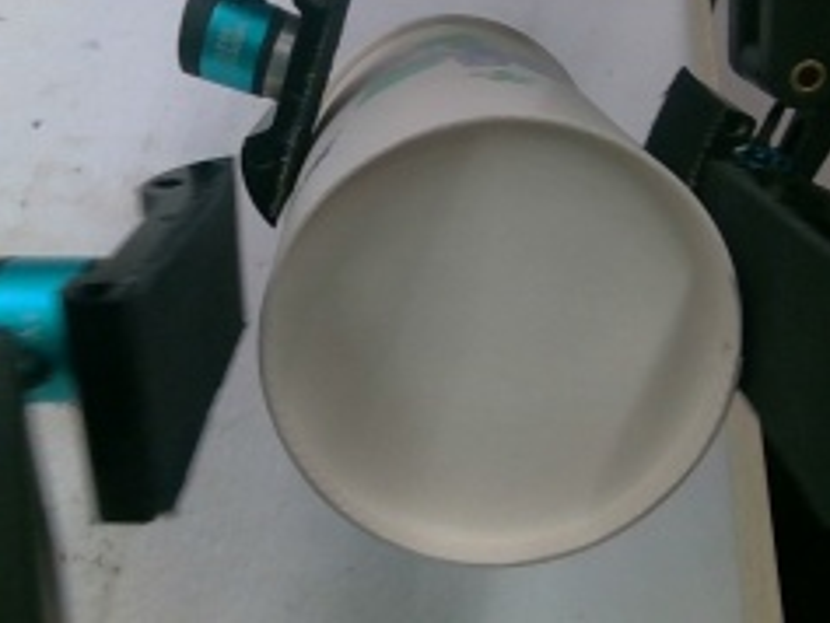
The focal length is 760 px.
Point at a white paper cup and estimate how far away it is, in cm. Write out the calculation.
Location: (499, 334)
Opposite edges: (308, 479), (640, 147)
Span in the image = √((640 - 308)² + (479 - 147)²) = 470 px
Physical span ≈ 5.1 cm
Distance from the camera = focal length × physical span / span in the image = 760 × 5.1 / 470 = 8.2 cm
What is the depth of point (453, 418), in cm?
8.5
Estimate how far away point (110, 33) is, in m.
0.239
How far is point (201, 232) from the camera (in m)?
0.086
